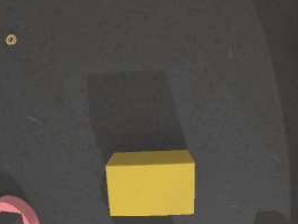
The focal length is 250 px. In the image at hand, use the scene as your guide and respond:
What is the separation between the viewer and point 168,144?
229mm

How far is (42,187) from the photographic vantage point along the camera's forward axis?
0.23 m

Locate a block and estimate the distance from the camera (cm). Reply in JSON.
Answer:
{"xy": [151, 183], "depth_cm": 18.6}

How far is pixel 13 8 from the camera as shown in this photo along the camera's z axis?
0.22 metres

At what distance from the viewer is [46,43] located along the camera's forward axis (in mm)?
224

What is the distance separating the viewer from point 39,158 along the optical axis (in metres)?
0.23

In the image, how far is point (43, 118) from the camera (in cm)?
23.0

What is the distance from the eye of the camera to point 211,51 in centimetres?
22.2
